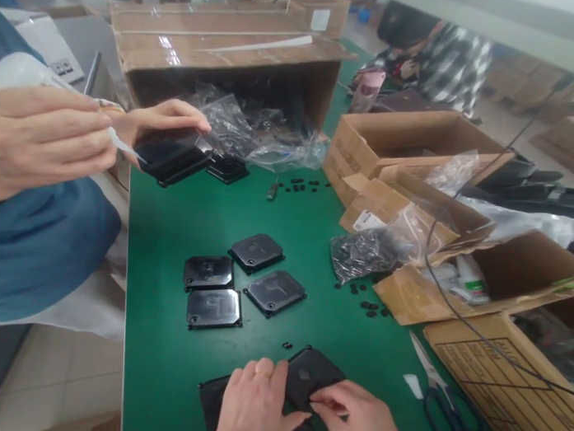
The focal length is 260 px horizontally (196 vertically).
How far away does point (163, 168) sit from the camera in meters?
0.309

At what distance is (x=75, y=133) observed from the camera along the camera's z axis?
18.1 centimetres

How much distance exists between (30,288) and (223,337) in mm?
345

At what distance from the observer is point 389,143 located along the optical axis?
2.568 ft

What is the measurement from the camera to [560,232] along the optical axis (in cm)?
51.3

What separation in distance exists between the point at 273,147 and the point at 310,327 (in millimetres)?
588

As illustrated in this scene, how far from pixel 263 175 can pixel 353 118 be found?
277 millimetres

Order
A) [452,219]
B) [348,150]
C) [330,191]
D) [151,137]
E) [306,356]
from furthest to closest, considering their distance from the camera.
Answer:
[330,191] → [348,150] → [452,219] → [306,356] → [151,137]

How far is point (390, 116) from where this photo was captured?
0.730 m

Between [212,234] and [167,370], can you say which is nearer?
[167,370]

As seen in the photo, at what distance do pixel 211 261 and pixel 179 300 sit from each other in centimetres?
11.2

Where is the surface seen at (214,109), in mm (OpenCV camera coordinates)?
(-199, -372, 750)

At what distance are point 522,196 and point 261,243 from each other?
68.2cm

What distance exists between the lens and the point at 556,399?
0.918 ft

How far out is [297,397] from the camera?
0.330 meters

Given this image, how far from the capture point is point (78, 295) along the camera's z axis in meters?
0.486

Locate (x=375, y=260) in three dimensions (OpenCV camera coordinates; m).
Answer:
(0.159, 0.113, 0.484)

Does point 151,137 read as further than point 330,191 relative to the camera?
No

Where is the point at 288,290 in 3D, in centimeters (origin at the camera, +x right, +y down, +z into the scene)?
(0.2, 18.2, 45.4)

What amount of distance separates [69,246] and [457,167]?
745 mm

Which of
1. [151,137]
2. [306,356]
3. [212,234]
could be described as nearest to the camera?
[151,137]

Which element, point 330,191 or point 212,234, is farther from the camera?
point 330,191

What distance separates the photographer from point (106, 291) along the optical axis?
578 millimetres
